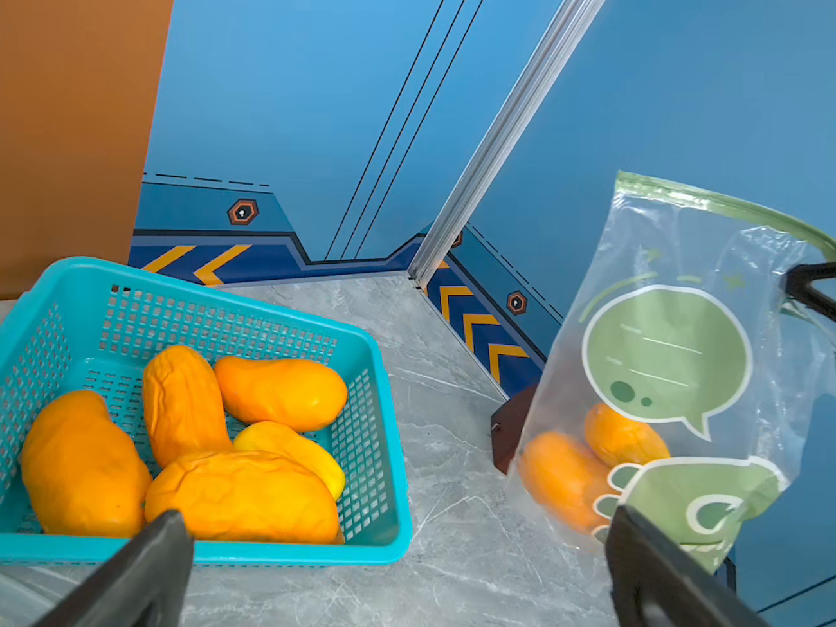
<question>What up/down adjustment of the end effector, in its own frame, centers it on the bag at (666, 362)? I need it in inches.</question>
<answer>Down by 4.1 inches.</answer>
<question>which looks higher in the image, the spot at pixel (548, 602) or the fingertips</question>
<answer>The fingertips.</answer>
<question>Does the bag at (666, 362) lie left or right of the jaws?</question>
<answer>Right.</answer>
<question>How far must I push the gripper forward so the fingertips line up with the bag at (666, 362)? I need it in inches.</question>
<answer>7.8 inches.</answer>
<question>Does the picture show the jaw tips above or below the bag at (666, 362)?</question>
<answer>Below.</answer>
